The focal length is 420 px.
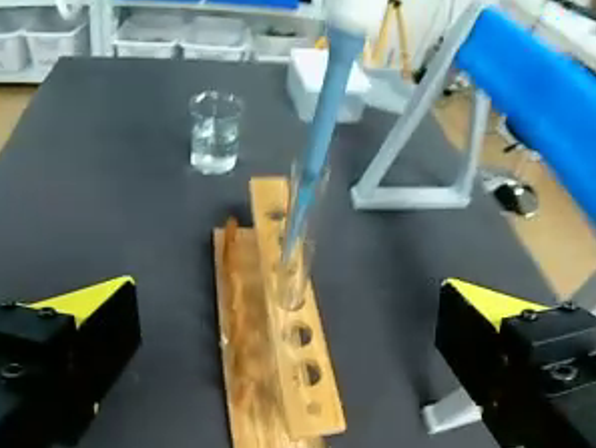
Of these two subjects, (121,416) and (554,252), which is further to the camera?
(554,252)

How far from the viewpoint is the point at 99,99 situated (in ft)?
1.966

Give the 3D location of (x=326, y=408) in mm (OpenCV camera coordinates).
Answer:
(18, 121, 256)

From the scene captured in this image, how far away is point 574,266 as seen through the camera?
160.3 cm

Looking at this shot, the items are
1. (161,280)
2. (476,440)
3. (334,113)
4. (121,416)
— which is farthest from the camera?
(161,280)

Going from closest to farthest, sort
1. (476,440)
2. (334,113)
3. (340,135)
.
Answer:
(334,113), (476,440), (340,135)

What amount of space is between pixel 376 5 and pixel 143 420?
0.332m

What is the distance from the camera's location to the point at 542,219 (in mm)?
1807

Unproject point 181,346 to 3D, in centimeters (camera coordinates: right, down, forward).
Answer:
(-10.1, 11.2, 35.9)

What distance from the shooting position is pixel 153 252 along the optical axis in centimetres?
42.5

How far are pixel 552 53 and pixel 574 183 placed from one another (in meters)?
0.112

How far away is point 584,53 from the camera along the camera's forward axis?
1.542m

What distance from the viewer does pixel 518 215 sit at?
1806 mm

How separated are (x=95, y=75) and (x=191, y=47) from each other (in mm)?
1272

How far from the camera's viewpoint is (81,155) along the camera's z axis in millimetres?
503

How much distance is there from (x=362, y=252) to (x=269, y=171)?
163mm

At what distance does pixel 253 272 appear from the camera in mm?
409

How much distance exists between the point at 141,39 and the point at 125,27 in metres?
0.155

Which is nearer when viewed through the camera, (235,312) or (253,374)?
(253,374)

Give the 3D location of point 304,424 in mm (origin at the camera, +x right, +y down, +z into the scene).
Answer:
(4, 128, 247)

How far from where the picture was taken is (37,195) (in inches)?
17.34

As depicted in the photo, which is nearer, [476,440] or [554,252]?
[476,440]

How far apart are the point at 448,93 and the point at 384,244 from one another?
7.832ft
